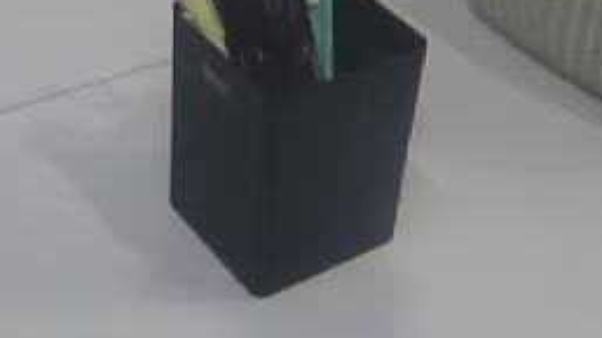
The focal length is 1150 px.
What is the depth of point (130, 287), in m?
0.473
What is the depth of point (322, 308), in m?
0.469
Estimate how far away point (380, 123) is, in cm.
44.5
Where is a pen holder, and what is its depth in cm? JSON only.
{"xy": [286, 174], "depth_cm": 43.1}
